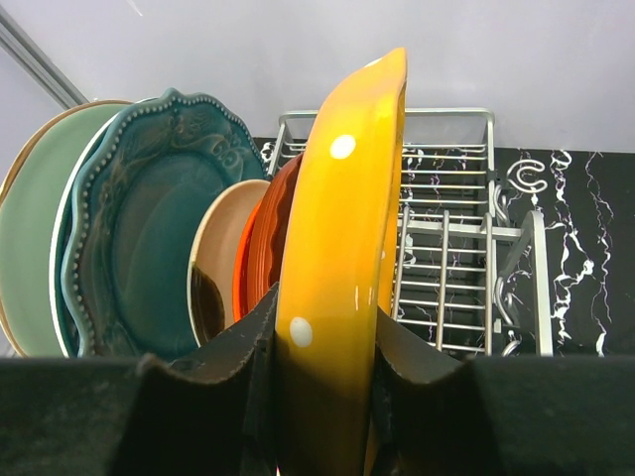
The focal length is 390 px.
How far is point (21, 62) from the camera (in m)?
0.59
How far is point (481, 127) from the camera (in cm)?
53.6
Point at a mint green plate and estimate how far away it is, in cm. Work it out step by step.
Pixel: (30, 228)
Endpoints: (11, 345), (74, 107)
Span in the image = √((74 − 11)² + (345 − 107)²) = 246 px
True span ≈ 12.9 cm
Depth = focal length × true span / span in the image = 390 × 12.9 / 246 = 20.5 cm
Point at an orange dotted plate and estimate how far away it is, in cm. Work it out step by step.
Pixel: (337, 198)
Endpoints: (284, 253), (381, 265)
Span in the image = √((381 − 284)² + (265 − 253)²) = 98 px
True span ≈ 2.4 cm
Depth = focal length × true span / span in the image = 390 × 2.4 / 98 = 9.6 cm
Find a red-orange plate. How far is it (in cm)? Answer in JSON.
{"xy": [263, 248], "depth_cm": 18.1}
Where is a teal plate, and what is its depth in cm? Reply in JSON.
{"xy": [149, 228], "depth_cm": 22.1}
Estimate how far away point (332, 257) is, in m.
0.09
